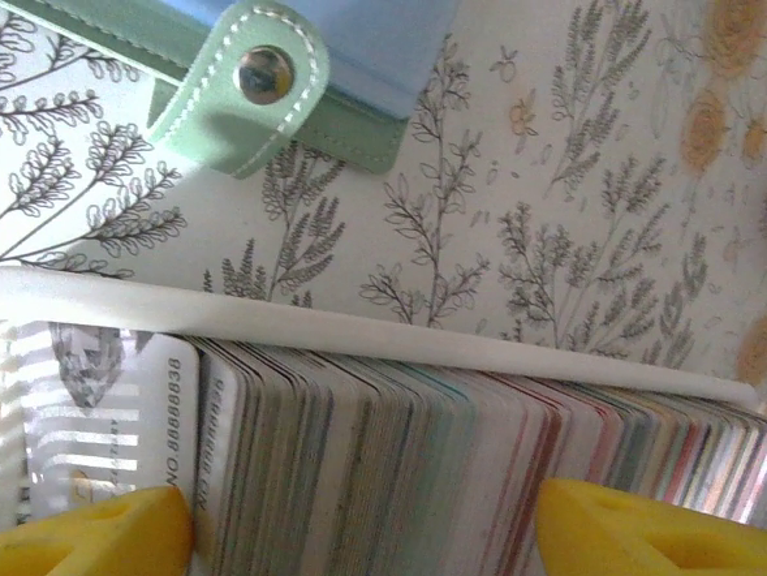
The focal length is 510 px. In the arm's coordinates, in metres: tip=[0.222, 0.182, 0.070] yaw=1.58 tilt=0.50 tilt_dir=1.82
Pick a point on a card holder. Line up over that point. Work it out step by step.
Card holder: at (255, 74)
Going straight down, the gripper lands at: (352, 496)
Error right in the image ≈ -0.005 m
Error up in the image ≈ 0.075 m
Image right, in the arm's axes = (cos(yaw), sin(yaw)) = (cos(1.58), sin(1.58)) = (-0.009, 1.000)
Image up, in the arm's axes = (-sin(yaw), cos(yaw)) = (-1.000, -0.009)
Move = error right × image right + error up × image up = -0.005 × (-0.009, 1.000) + 0.075 × (-1.000, -0.009) = (-0.075, -0.006) m
Goal = tip + move = (0.222, 0.182) + (-0.075, -0.006) = (0.147, 0.176) m
Distance to move = √((-0.075)² + (-0.006)²) = 0.075 m
Lined up to begin with (within 0.02 m)? 0.075 ≥ 0.02, so no
